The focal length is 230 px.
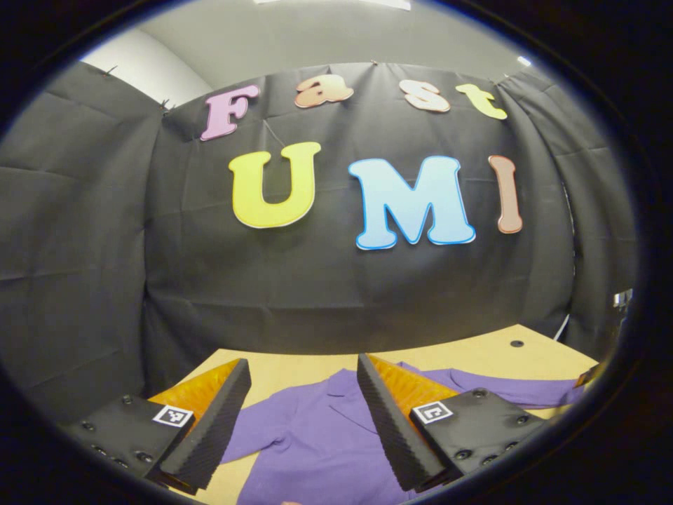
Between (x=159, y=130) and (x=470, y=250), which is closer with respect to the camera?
(x=470, y=250)

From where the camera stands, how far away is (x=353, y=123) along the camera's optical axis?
0.756 m

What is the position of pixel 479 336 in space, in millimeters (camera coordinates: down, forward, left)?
(350, 678, -564)

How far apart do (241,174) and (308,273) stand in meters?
0.508

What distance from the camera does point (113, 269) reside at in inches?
23.52

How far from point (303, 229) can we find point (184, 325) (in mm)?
711

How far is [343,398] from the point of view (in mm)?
424

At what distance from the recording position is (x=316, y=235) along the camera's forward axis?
743mm

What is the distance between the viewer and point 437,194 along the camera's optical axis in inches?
27.69

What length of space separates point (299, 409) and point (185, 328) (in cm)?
70.5

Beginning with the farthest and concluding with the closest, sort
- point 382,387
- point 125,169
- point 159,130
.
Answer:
1. point 159,130
2. point 125,169
3. point 382,387

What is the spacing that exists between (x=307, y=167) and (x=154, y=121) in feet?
3.831

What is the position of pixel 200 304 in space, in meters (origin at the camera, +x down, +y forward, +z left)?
(0.238, 0.762, 0.541)

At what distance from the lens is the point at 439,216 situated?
2.301 feet

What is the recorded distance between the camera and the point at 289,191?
77.3 cm

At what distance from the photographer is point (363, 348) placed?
2.379 feet

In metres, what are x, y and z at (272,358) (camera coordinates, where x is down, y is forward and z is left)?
(0.407, 0.652, 0.203)

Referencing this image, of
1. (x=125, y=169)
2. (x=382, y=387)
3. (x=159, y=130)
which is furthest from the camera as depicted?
(x=159, y=130)

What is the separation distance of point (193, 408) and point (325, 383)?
0.526 metres

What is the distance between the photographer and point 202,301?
761 millimetres

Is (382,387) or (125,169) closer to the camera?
(382,387)

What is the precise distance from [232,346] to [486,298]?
1022mm

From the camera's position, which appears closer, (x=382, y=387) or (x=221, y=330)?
(x=382, y=387)
